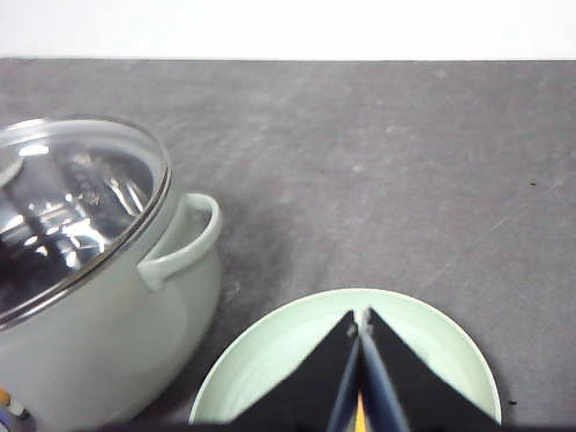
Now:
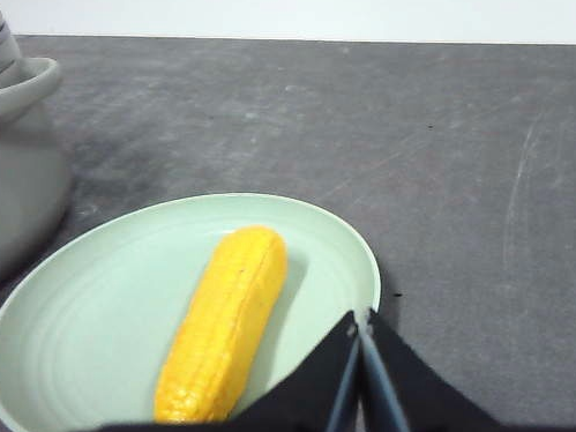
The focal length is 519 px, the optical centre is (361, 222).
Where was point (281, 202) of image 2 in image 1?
[401, 299]
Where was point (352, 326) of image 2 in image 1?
on the gripper
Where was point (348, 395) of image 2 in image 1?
on the gripper
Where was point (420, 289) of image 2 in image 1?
[533, 396]
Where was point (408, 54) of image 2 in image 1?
[505, 79]
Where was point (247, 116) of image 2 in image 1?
[355, 169]
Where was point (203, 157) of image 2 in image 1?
[321, 224]
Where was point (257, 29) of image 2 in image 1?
[353, 50]
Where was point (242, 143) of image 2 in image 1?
[354, 206]
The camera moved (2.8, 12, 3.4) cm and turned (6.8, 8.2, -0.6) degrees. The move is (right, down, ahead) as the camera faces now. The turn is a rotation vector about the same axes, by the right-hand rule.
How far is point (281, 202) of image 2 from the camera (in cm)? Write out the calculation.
Match in image 1: (401, 299)
Lens distortion: small
Without the rotation = (401, 299) rotated by (-6.8, -8.2, 0.6) degrees = (325, 363)
Shift in y = 363 - 202 = 161 px
Pixels from centre = 363 - 222 = 141 px
Depth = (focal length * move down - pixels from centre * move ahead) / shift = (519 * 12 - 141 * 3.4) / 161 = (6228 - 479.4) / 161 = 5748.6 / 161 = 35.7 cm
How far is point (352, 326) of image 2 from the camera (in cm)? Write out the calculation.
Match in image 1: it moves with the camera, so can't triangulate
Estimated depth: about 11.7 cm
